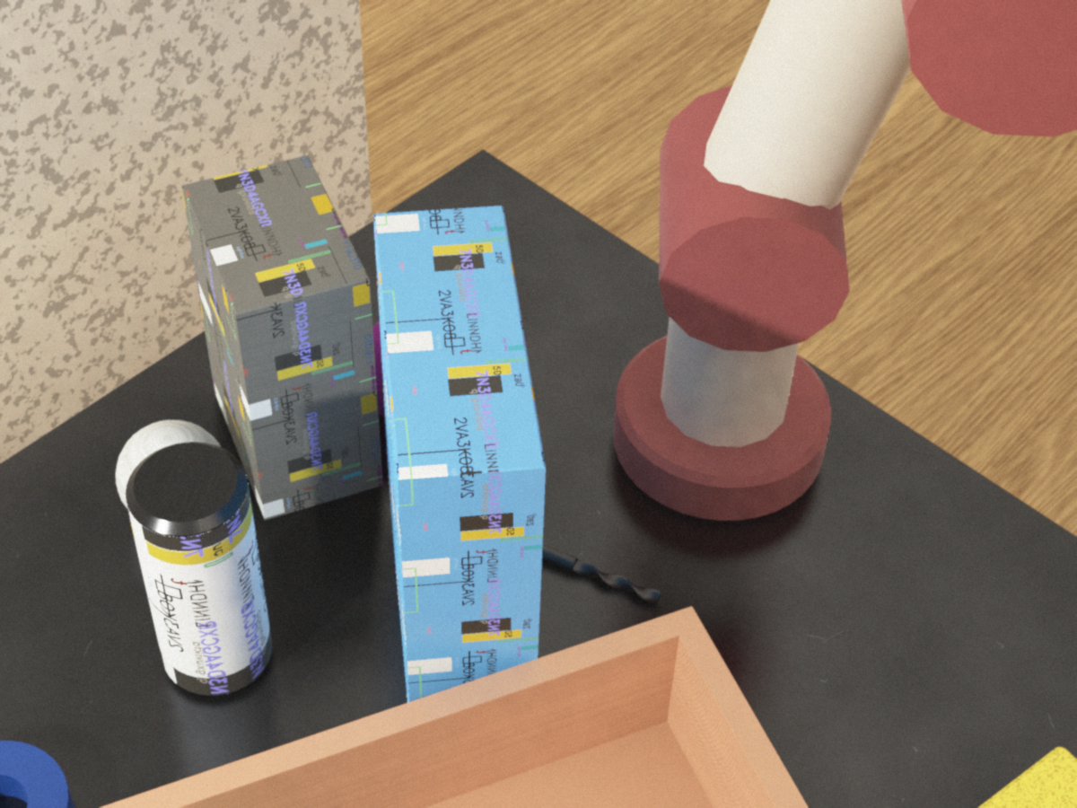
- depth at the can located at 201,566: 31.4 inches.
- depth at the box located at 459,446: 28.2 inches.
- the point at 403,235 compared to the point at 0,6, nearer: The point at 403,235.
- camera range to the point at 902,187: 86.3 inches.
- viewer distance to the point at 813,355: 78.8 inches.
